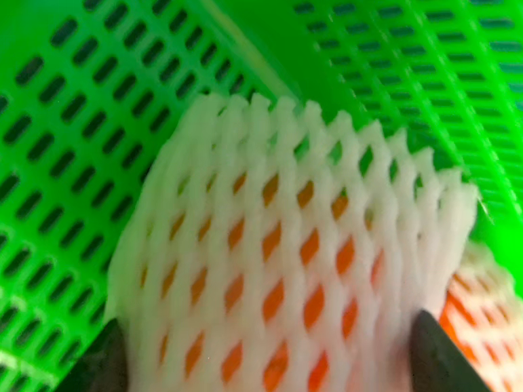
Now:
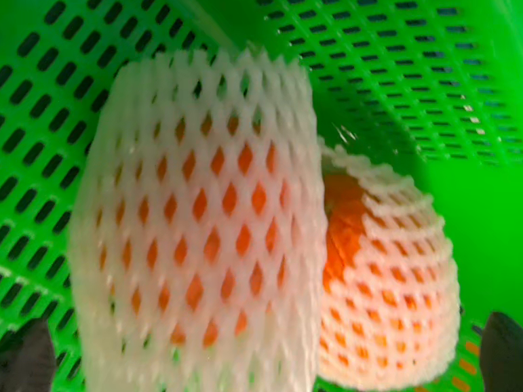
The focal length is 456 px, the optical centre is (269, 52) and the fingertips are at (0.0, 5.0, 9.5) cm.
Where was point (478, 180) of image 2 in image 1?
out of view
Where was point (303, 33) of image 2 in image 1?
[361, 68]
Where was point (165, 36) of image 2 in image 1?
[195, 64]
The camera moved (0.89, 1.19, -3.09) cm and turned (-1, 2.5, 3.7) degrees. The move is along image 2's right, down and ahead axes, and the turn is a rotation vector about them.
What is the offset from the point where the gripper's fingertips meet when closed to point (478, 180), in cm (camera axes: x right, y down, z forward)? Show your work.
In image 1: out of view, so can't triangulate
Estimated depth ≈ 19.1 cm
Right of the camera ≈ 8.8 cm
Down from the camera ≈ 5.0 cm
From the fingertips = (right, down, depth) − fingertips = (8.8, 5.0, 19.1) − (0.0, 5.0, 9.5) = (8.8, 0.0, 9.6) cm
Would closing now pinch that exact spot? no
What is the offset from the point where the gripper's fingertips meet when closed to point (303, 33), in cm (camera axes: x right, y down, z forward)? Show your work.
In image 1: (361, 68)
Lens distortion: small, but non-square pixels can throw off triangulation
Estimated depth ≈ 16.9 cm
Right of the camera = (x − centre x) × depth / focal length = (303 − 269) × 16.9 / 456 = 1.3 cm
Down from the camera = (y − centre y) × depth / focal length = (33 − 52) × 16.9 / 456 = -0.7 cm
From the fingertips = (right, down, depth) − fingertips = (1.3, -0.7, 16.9) − (0.0, 5.0, 9.5) = (1.3, -5.7, 7.4) cm
Would closing now pinch that exact spot? no
